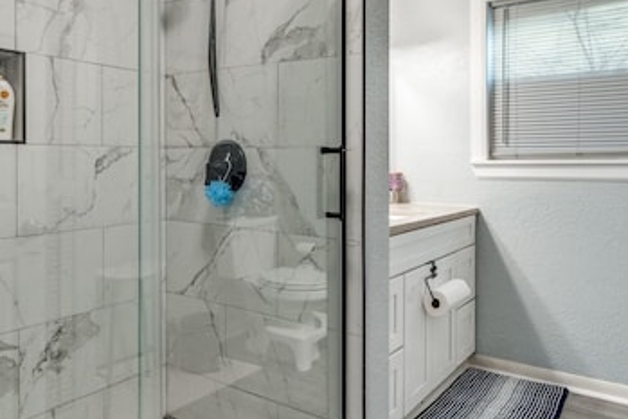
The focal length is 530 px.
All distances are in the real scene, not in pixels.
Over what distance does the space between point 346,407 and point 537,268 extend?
4.79ft

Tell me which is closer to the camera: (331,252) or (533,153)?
(331,252)

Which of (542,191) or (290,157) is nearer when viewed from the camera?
(290,157)

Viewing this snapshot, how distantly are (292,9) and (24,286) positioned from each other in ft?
4.04

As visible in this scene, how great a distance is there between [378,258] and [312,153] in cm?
41

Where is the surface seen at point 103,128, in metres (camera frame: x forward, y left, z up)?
(1.81, 0.73, 0.28)

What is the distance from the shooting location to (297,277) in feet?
5.58

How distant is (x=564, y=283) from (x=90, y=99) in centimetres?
229

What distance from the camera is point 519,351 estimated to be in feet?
9.28

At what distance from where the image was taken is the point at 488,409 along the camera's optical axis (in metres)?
2.47

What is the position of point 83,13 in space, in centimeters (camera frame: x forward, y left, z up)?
(175, 79, 67)

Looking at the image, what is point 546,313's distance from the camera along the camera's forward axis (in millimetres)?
2733

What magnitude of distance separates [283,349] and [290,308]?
132 millimetres

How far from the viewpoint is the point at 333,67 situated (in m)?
1.62

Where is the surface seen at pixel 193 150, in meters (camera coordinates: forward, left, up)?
(1.64, 0.38, 0.19)

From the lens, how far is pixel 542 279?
8.95ft

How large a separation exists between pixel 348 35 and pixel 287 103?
0.92 ft

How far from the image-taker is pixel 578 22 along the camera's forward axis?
2548 mm

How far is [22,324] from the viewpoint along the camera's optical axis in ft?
5.65

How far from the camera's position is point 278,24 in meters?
1.61

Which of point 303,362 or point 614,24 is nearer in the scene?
point 303,362
